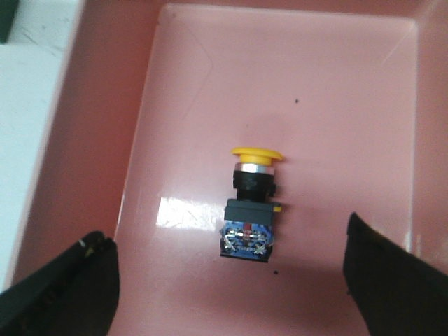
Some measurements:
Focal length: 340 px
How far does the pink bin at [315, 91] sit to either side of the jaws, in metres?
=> 0.069m to the right.
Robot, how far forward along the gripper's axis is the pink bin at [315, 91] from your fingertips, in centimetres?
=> ~17.4cm.
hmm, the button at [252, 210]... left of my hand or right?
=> Right.
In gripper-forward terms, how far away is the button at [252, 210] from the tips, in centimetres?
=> ~10.5cm.
